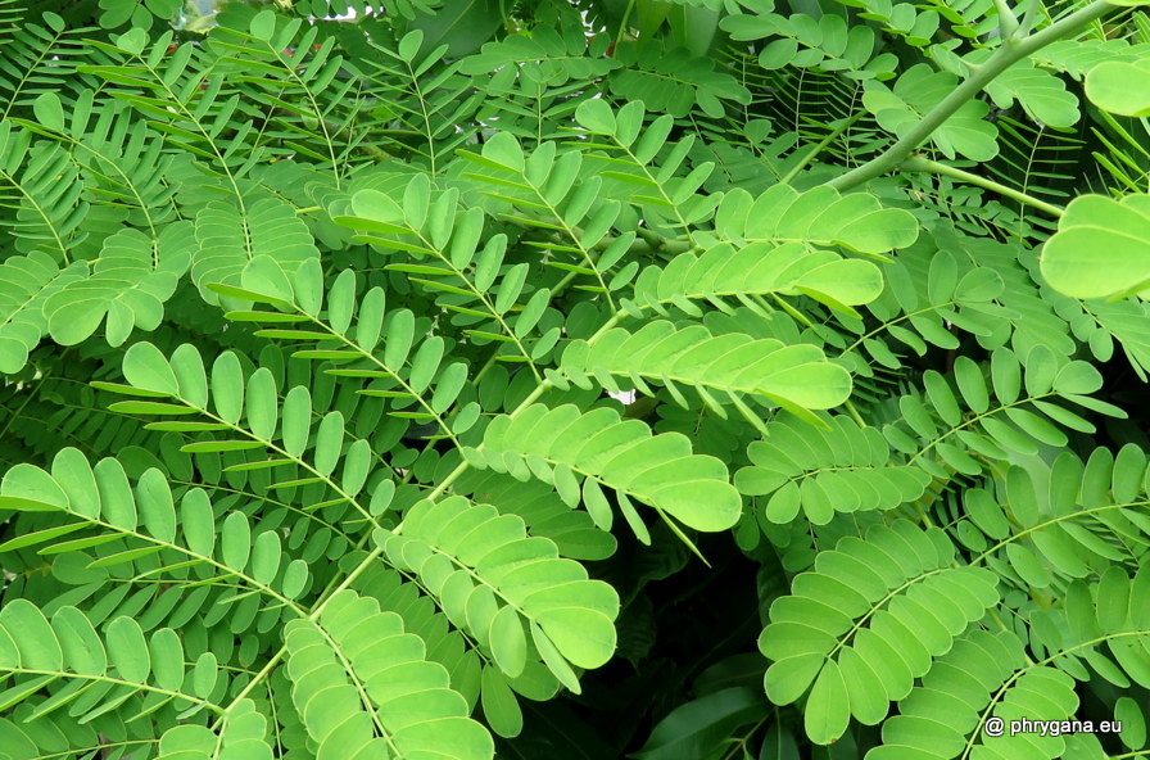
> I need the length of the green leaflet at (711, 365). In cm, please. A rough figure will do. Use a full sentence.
End to end, the green leaflet at (711, 365) spans about 8 cm.
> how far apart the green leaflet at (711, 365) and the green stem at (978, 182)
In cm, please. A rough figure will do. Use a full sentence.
The direct distance between the green leaflet at (711, 365) and the green stem at (978, 182) works out to 14 cm.
